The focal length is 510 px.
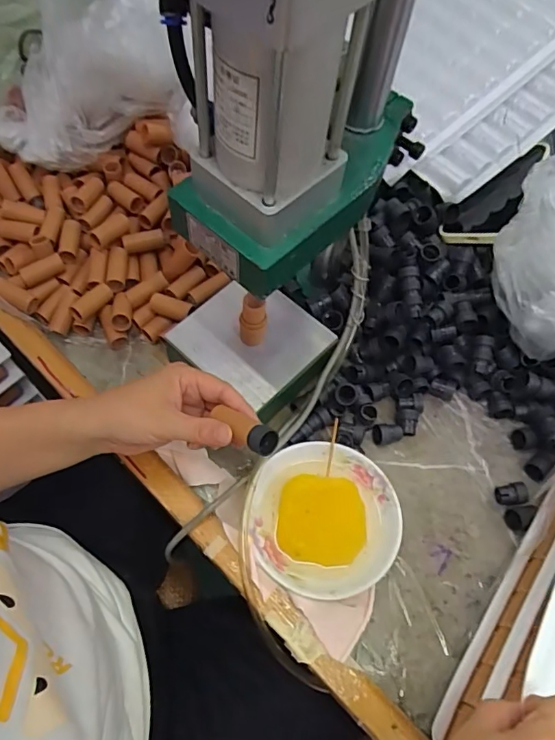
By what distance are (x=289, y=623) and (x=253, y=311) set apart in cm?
26.3

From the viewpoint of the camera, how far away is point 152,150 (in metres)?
0.602

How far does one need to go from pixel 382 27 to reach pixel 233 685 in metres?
0.559

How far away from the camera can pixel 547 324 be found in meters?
0.454

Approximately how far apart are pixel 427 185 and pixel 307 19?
395 mm

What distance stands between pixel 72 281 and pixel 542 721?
536mm

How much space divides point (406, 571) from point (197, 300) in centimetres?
33.4

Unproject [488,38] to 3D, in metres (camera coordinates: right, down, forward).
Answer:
(0.225, -0.356, 0.594)

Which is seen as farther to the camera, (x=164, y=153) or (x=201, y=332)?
(x=164, y=153)

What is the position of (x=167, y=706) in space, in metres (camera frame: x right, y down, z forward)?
(-0.107, 0.328, 0.468)

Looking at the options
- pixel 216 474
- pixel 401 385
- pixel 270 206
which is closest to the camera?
pixel 270 206

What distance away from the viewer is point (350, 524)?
0.449 meters

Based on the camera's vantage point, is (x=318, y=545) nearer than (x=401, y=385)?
Yes

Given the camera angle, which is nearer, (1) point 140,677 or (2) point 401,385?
(1) point 140,677

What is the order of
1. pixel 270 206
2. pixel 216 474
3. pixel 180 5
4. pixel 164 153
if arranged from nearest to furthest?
1. pixel 180 5
2. pixel 270 206
3. pixel 216 474
4. pixel 164 153

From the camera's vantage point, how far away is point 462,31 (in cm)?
60.5

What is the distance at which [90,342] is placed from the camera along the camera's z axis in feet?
1.750

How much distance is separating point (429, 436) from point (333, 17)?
38.8 centimetres

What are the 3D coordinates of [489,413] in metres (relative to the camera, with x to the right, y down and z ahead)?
(0.214, 0.047, 0.534)

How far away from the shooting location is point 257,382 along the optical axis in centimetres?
47.4

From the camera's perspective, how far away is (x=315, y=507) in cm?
45.0

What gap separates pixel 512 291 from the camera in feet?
1.522

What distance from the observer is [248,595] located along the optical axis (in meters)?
0.409
